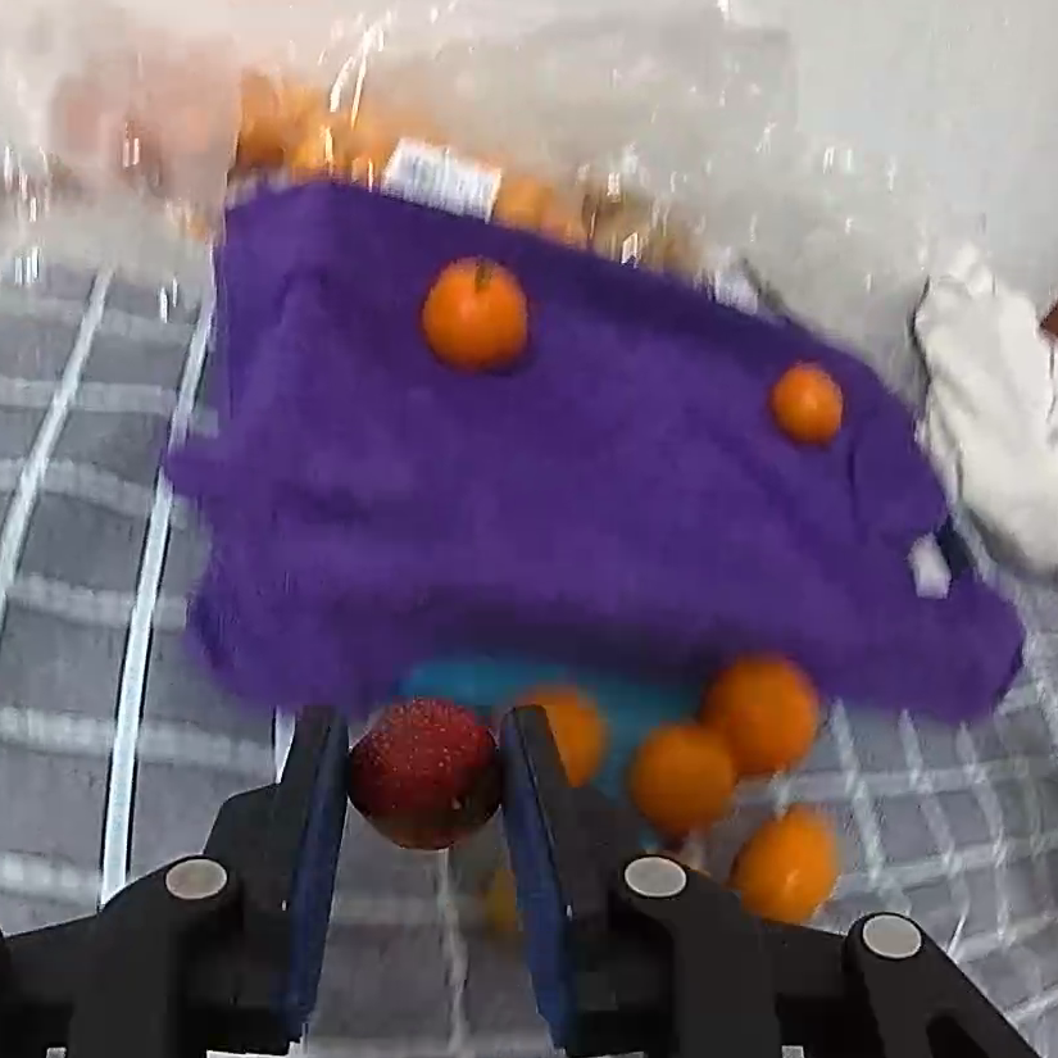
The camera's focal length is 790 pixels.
Q: If the arm must stay on the far side of the orange seen at column 786, row 868 from the small red fruit seen at column 422, row 770, which side of the orange seen at column 786, row 868 should it be on, right or left?
[1] right [2] left
A: 1
Q: Of the orange seen at column 786, row 868 or the small red fruit seen at column 422, row 770, which one would someone be wrong to call the one on the left in this photo?
[1] the small red fruit [2] the orange
A: 2
